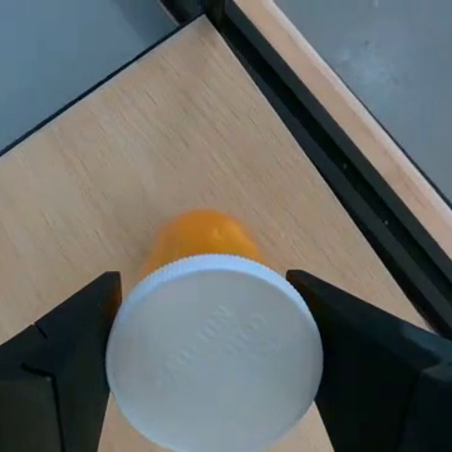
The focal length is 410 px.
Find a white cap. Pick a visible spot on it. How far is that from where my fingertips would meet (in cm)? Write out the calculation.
Where the fingertips would meet: pixel (216, 296), depth ≈ 10.9 cm
White cap: pixel (215, 345), depth ≈ 8.3 cm
Ahead = object depth - fingertip depth = 8.3 - 10.9 = -2.6 cm
Right of the fingertips ≈ -0.3 cm
Down from the fingertips ≈ 0.6 cm
Straight-line distance = sqrt(ahead^2 + right^2 + down^2) = sqrt((-2.6)^2 + (-0.3)^2 + 0.6^2) = 2.7 cm
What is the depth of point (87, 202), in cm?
15.5
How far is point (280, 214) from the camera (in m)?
0.153
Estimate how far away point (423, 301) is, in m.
0.182
